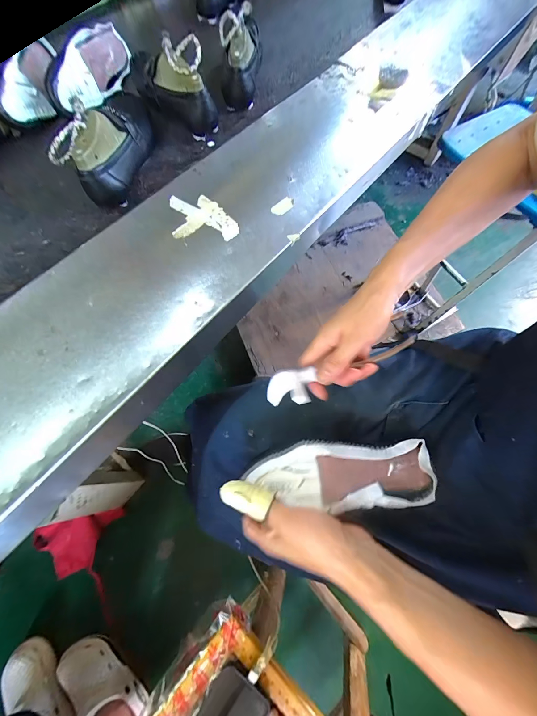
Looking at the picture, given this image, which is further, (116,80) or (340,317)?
(116,80)

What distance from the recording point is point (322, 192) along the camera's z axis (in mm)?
440

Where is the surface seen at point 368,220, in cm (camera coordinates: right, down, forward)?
(41.3, -56.8, 116.4)

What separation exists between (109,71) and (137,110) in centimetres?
18.3

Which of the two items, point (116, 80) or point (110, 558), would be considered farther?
point (110, 558)

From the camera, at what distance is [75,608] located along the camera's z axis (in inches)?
30.88

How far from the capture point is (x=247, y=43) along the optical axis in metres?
0.536

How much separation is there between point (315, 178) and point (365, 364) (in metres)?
0.306

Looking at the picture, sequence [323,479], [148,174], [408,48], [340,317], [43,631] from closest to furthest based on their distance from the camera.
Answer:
[323,479] < [340,317] < [148,174] < [408,48] < [43,631]

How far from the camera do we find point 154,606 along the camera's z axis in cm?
81.1

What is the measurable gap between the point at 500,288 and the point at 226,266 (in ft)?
4.604

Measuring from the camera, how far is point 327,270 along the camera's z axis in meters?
1.139

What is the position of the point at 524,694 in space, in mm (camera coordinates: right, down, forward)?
(170, 224, 188)

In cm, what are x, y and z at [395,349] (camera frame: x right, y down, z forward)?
(16.4, -1.1, 36.5)

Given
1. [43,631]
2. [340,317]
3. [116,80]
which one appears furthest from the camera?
[43,631]

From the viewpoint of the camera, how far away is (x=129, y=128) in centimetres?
45.9

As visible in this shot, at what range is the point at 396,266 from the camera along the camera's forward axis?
1.071 feet

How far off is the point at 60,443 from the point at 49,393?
0.062 metres

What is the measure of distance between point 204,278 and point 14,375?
0.815ft

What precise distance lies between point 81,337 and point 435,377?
46.0 cm

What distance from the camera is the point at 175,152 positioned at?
20.33 inches

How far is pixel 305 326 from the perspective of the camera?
1.032m

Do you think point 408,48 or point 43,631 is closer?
point 408,48
